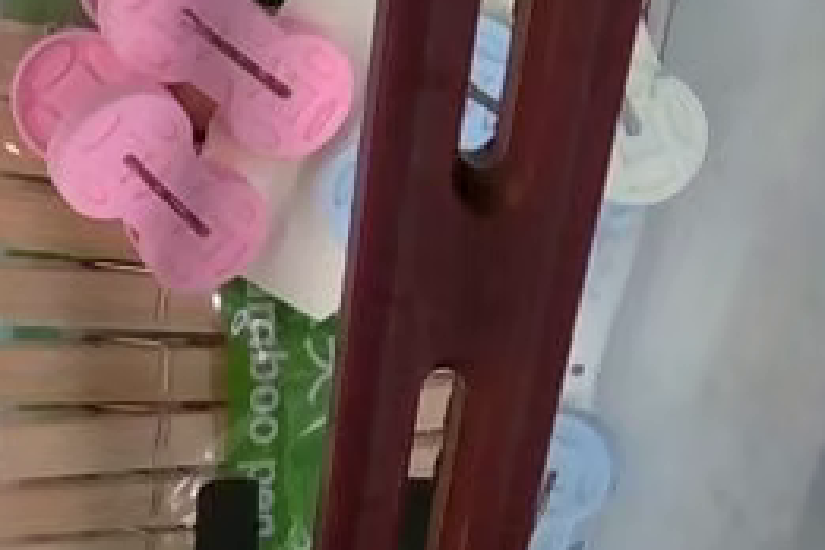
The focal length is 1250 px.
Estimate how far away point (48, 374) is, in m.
0.240
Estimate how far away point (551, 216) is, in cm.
10.7
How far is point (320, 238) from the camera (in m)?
0.234
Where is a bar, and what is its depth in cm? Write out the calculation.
Pixel: (453, 263)
Edges: (361, 187), (597, 216)
Size in the image = √((597 − 361)² + (216 − 187)²) = 238 px
Real size ≈ 2.0 cm
Depth = focal length × real size / size in the image = 1250 × 2.0 / 238 = 10.5 cm
